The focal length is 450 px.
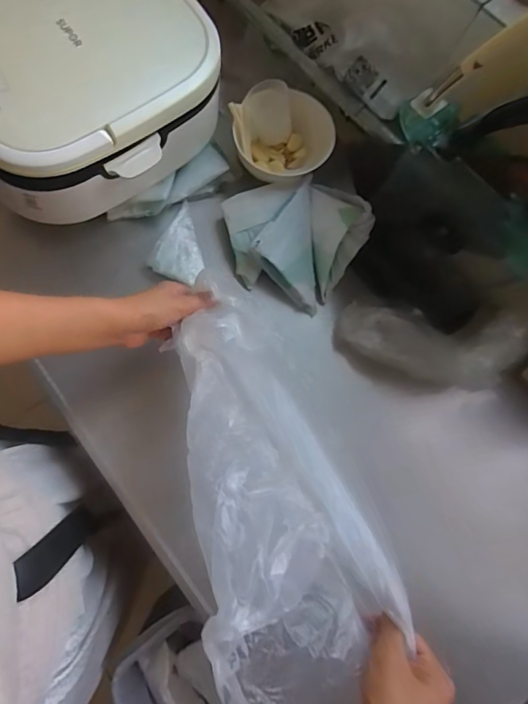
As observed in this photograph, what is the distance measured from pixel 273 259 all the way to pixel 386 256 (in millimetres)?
165

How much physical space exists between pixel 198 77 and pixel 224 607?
1.718ft

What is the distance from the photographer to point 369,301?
63.0cm

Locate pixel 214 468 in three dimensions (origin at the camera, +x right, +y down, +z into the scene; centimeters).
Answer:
(-5.0, 9.8, 40.2)

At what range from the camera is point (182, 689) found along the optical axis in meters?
0.661

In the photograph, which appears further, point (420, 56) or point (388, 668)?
point (420, 56)

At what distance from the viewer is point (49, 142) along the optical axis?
16.85 inches

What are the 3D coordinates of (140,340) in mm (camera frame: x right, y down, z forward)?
(-138, -16, 467)

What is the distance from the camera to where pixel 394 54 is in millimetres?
545

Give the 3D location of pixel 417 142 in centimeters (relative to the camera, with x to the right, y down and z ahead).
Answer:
(14.4, -21.5, 47.3)

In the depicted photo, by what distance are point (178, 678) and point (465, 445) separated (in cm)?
51.6

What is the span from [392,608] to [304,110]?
1.930ft

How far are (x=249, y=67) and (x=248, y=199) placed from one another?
0.224 m

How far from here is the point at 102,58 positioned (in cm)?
45.8

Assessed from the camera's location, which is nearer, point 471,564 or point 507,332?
point 507,332

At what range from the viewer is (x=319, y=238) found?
61.5 cm

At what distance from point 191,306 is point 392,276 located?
0.309 m

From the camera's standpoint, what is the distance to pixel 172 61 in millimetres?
477

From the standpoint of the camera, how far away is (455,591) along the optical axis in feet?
2.028

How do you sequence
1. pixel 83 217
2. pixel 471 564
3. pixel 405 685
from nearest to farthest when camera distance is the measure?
pixel 405 685
pixel 83 217
pixel 471 564

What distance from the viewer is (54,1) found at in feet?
1.505

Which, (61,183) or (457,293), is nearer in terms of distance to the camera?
(61,183)

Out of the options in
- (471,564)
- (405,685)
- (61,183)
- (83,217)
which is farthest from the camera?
(471,564)
